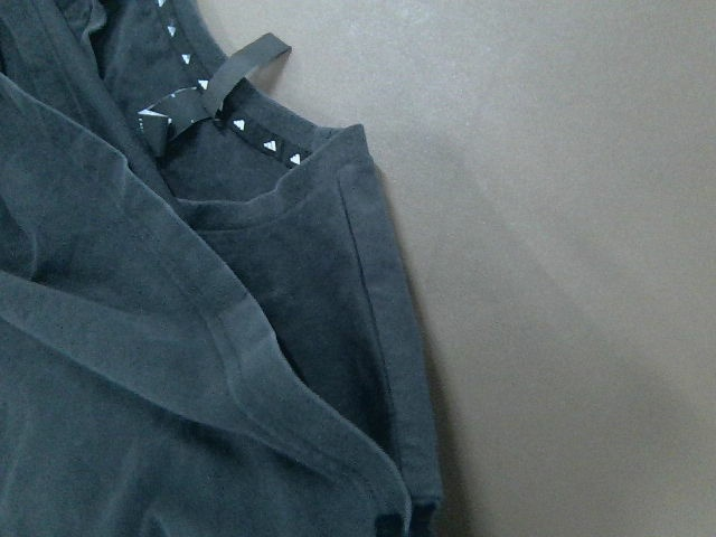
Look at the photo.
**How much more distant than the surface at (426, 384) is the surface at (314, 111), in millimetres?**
41 mm

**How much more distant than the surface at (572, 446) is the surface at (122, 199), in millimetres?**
35 mm

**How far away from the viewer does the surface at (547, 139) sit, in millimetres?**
222 mm

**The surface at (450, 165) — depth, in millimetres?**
232 mm

